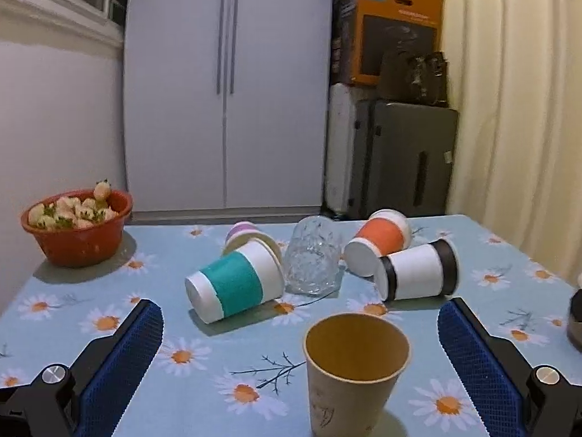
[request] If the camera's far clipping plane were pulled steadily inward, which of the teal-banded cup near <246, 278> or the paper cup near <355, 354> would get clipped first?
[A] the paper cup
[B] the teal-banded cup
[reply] B
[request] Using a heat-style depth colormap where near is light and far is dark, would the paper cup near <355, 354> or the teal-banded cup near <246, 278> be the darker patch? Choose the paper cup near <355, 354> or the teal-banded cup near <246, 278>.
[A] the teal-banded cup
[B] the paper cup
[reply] A
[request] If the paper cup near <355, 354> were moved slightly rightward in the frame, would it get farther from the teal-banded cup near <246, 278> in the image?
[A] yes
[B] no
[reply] A
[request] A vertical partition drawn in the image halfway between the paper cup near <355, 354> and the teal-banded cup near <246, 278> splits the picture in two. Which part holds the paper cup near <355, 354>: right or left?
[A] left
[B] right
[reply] B
